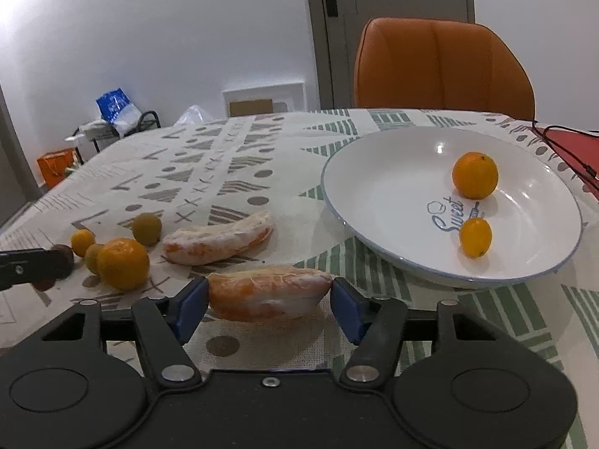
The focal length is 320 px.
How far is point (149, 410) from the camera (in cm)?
4.4
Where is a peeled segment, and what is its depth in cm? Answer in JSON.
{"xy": [197, 245], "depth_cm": 21.5}
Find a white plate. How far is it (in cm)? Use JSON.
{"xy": [389, 186], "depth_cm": 25.9}
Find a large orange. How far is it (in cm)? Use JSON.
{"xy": [122, 259], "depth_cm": 19.5}
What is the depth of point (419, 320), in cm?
8.1
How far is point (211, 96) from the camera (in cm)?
173.3
